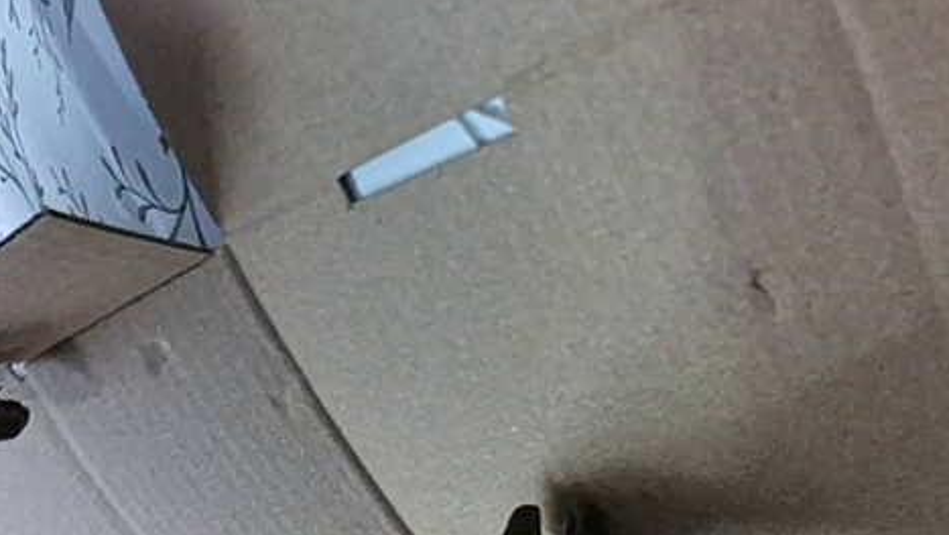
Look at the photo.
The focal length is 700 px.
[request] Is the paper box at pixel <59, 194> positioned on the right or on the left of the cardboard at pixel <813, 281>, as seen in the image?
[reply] left
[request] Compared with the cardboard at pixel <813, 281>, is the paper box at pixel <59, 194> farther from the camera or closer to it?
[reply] farther
